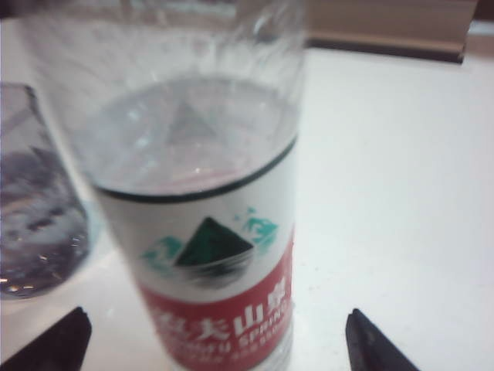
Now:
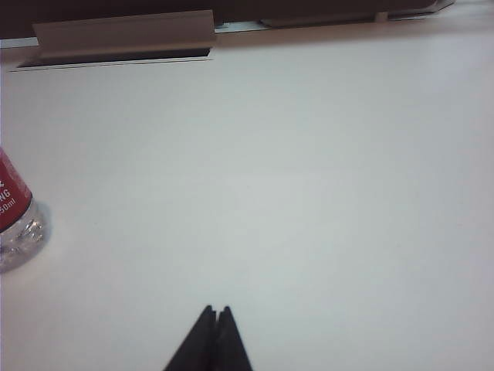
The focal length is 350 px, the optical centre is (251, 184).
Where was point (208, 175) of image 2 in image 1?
out of view
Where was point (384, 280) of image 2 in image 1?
out of view
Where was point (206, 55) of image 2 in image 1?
[460, 62]
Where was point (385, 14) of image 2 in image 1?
out of view
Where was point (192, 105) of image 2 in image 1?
[468, 144]
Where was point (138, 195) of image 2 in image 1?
[432, 314]
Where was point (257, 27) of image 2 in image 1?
out of view
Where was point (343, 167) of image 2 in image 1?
out of view
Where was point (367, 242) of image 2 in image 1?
out of view
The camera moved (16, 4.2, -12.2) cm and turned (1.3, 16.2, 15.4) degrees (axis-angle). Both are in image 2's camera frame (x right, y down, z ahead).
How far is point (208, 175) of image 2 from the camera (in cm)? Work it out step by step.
Match in image 1: out of view, so can't triangulate
Depth by eye ~ 34.2 cm
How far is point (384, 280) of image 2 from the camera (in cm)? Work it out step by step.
Match in image 1: out of view, so can't triangulate
Depth by eye ~ 23.2 cm
